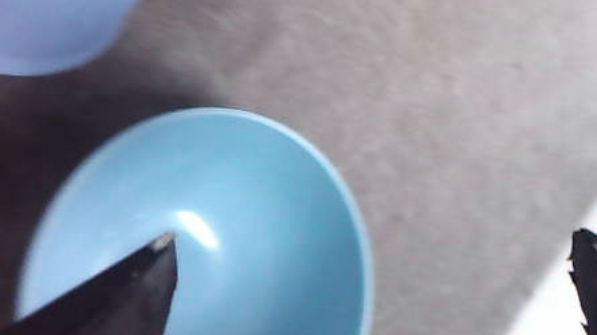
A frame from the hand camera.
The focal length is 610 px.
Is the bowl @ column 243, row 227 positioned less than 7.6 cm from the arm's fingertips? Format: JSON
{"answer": false}

